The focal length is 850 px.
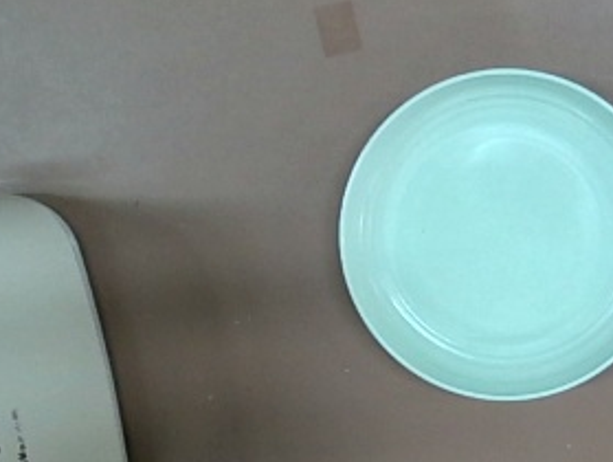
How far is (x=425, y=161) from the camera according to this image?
514mm

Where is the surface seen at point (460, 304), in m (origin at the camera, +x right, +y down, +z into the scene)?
(0.096, 0.046, 0.522)

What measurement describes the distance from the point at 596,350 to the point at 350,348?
0.515ft

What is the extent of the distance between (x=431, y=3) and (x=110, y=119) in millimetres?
213

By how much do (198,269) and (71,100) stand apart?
13.1 cm

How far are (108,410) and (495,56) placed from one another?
12.81 inches

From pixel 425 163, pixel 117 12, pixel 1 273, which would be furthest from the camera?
pixel 117 12

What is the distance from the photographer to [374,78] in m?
0.527

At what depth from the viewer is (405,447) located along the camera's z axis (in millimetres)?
551

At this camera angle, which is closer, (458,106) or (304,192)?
(458,106)

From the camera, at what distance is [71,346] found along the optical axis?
1.733 feet

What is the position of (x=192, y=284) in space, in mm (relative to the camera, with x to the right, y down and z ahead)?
(-71, 35, 570)

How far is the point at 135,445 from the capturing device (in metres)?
0.593

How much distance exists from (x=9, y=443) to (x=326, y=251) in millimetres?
207

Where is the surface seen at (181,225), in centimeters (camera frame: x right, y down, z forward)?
(-7.7, -0.3, 56.6)

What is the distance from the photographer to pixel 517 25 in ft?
1.653

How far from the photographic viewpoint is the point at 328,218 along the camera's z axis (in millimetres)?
544

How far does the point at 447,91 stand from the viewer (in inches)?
19.67

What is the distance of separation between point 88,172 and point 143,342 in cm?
11.4

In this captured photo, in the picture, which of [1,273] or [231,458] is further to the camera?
[231,458]

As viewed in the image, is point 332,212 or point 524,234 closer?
point 524,234

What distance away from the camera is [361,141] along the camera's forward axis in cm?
53.4

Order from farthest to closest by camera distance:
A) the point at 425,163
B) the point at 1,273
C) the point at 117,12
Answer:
the point at 117,12 > the point at 425,163 > the point at 1,273
